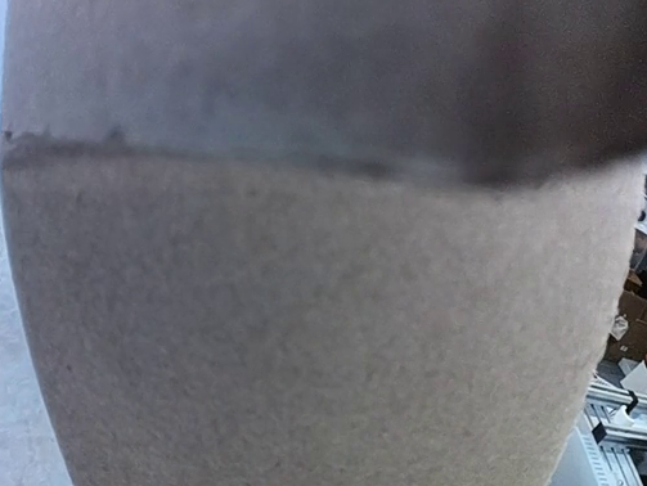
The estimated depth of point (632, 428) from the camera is sixty-six centimetres.
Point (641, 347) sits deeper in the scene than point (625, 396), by two hundred thirteen centimetres.
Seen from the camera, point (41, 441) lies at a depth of thirty-five centimetres.
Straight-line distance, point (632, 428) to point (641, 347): two hundred ninety-seven centimetres.
